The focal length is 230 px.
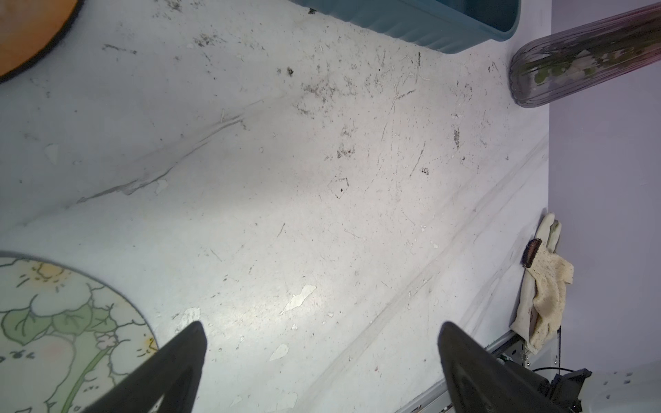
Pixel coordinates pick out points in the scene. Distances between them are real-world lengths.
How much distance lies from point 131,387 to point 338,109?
8.97 inches

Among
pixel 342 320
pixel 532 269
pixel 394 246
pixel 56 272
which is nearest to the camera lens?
pixel 56 272

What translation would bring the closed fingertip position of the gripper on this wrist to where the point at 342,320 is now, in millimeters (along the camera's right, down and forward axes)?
(16, 63, 146)

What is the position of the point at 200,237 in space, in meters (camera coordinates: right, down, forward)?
(-0.095, 0.024, 0.175)

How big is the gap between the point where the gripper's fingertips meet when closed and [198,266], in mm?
125

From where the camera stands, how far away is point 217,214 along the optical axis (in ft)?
0.59

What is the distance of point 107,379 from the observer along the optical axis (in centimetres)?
15.0

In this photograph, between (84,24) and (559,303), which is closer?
(84,24)

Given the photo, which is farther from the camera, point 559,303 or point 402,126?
point 559,303

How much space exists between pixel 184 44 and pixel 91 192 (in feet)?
0.37

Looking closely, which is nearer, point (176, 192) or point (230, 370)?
point (176, 192)

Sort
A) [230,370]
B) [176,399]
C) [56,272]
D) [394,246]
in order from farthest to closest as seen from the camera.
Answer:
[394,246], [230,370], [56,272], [176,399]

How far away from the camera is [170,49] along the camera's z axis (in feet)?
0.54

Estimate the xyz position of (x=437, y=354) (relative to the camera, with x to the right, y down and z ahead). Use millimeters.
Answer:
(155, 197, 323)

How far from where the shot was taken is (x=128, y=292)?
0.15m

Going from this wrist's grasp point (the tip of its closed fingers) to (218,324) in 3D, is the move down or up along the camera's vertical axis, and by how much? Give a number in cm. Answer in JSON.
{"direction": "down", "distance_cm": 3.9}

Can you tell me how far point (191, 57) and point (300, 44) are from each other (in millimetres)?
93

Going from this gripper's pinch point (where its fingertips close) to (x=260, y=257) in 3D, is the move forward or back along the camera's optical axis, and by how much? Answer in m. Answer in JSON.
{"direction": "forward", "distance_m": 0.102}

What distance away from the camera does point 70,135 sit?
139mm

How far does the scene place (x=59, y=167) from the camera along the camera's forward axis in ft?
0.45

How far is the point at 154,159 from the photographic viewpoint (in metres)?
0.16

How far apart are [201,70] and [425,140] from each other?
0.26 meters

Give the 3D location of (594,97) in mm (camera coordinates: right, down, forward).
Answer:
(548, -204, 474)

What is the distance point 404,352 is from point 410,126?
26.3 cm

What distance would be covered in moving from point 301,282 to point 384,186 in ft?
0.44

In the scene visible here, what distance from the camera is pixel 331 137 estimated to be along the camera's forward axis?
0.23 metres

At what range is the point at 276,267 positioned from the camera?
205mm
